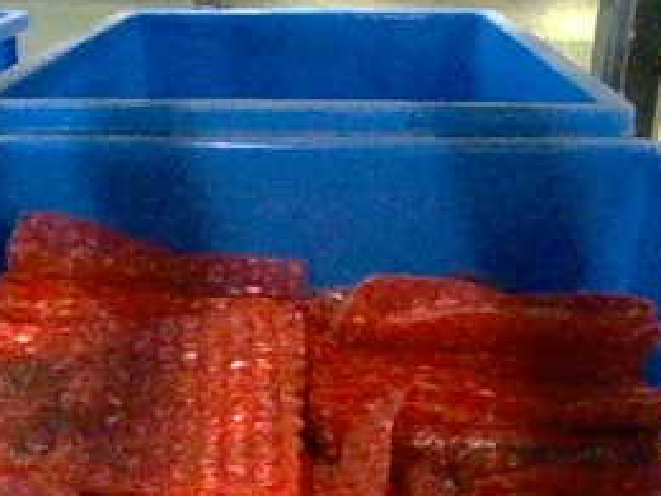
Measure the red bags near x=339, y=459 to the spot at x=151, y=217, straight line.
0.191 meters.
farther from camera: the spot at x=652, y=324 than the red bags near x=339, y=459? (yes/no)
Yes.
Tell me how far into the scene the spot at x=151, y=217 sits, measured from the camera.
0.506 meters.
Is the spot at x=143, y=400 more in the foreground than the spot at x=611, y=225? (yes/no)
Yes.
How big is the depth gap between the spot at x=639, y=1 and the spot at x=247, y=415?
0.387 meters.
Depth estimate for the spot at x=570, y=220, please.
0.509 meters.
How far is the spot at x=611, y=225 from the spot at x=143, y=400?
0.253 meters.
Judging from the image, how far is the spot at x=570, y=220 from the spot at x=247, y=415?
0.218 meters.
